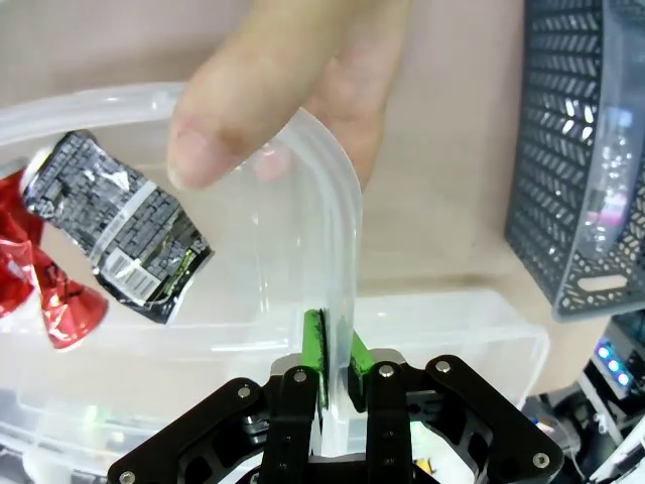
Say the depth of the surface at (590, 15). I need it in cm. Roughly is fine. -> ~17 cm
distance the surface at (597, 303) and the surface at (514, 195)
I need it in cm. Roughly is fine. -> ~14 cm
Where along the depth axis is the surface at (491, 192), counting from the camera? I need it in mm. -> ~343 mm
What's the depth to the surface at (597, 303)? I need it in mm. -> ~281 mm
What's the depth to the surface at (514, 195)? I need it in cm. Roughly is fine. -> ~34 cm
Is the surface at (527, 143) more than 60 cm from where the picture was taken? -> no
